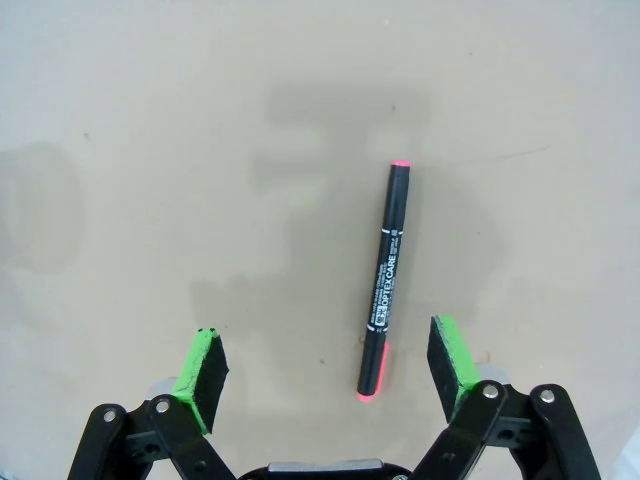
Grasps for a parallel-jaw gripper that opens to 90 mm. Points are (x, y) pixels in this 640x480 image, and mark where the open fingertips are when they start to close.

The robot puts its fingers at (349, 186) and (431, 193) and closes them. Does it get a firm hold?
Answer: No

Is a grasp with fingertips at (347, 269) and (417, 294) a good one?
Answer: Yes

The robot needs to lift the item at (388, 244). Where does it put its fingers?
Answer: [[349, 289], [410, 293]]

